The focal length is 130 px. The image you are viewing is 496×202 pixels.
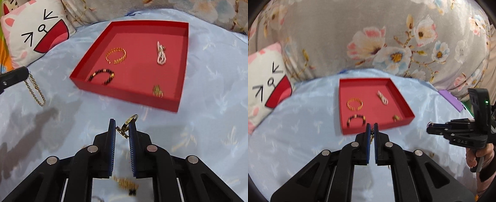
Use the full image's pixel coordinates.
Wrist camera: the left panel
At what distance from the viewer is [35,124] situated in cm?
28.3

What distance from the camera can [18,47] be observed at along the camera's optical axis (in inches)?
16.78

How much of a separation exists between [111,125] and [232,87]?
27.1 cm

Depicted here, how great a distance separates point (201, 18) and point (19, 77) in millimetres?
486

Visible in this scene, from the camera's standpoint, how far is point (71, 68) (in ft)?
1.29

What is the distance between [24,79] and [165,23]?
14.06 inches

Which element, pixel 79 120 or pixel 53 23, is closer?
pixel 79 120

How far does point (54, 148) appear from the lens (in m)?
0.24

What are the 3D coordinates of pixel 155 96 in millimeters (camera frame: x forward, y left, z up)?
(210, -51, 7)

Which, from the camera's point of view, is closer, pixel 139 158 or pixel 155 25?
pixel 139 158

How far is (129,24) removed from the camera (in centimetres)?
36.2

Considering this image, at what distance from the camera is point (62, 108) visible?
0.30 meters

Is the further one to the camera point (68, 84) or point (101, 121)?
point (68, 84)

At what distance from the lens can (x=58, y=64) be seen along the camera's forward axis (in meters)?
0.43

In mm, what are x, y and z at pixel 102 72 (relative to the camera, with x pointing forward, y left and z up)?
(333, 56, 73)

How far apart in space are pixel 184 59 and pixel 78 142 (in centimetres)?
29.7

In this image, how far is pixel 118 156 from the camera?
208 millimetres

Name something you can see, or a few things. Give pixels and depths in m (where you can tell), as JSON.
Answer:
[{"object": "cat-face pillow", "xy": [36, 32], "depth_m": 0.435}, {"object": "black clover", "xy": [132, 192], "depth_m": 0.168}, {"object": "gold chain", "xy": [37, 88]}, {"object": "red tray", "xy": [128, 94], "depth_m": 0.240}]
